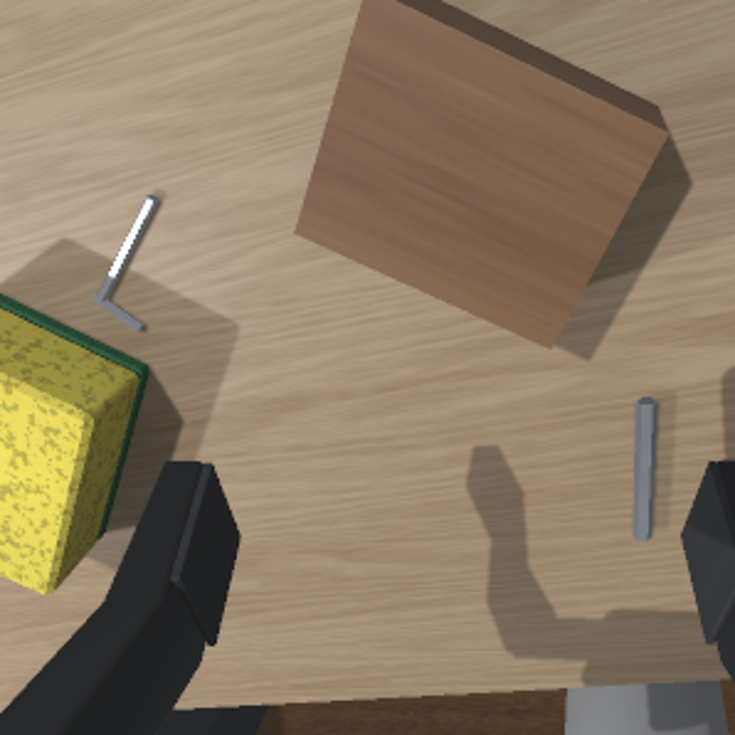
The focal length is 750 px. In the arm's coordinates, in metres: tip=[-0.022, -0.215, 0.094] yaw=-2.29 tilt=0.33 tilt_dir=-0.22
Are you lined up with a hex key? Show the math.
Hex key: at (122, 262)
Where the gripper would land: (506, 328)
Error right in the image ≈ -0.123 m
Error up in the image ≈ -0.002 m
Image right, in the arm's axes = (cos(yaw), sin(yaw)) = (cos(-2.29), sin(-2.29)) = (-0.659, -0.752)
Image up, in the arm's axes = (-sin(yaw), cos(yaw)) = (0.752, -0.659)
Move = error right · image right + error up · image up = -0.123 · (-0.659, -0.752) + (-0.002) · (0.752, -0.659) = (0.080, 0.094) m
Target = tip + move = (-0.022, -0.215) + (0.080, 0.094) = (0.058, -0.121) m
Distance to move = √(0.080² + 0.094²) = 0.123 m
Lined up (within 0.02 m)? 0.123 ≥ 0.02, so no
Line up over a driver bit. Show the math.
Driver bit: at (644, 467)
Where the gripper would land: (506, 328)
Error right in the image ≈ 0.044 m
Error up in the image ≈ -0.059 m
Image right, in the arm's axes = (cos(yaw), sin(yaw)) = (cos(-2.29), sin(-2.29)) = (-0.659, -0.752)
Image up, in the arm's axes = (-sin(yaw), cos(yaw)) = (0.752, -0.659)
Move = error right · image right + error up · image up = 0.044 · (-0.659, -0.752) + (-0.059) · (0.752, -0.659) = (-0.073, 0.006) m
Target = tip + move = (-0.022, -0.215) + (-0.073, 0.006) = (-0.095, -0.209) m
Distance to move = √((-0.073)² + 0.006²) = 0.073 m
Lined up before the move (within 0.02 m)? 0.073 ≥ 0.02, so no
